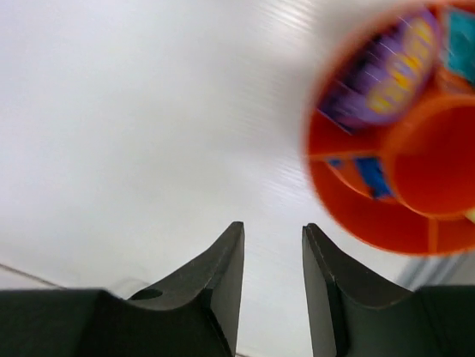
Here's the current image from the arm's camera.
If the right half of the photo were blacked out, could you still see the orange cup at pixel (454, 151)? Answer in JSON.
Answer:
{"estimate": "no"}
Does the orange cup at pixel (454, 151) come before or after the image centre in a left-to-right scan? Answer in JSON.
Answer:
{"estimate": "after"}
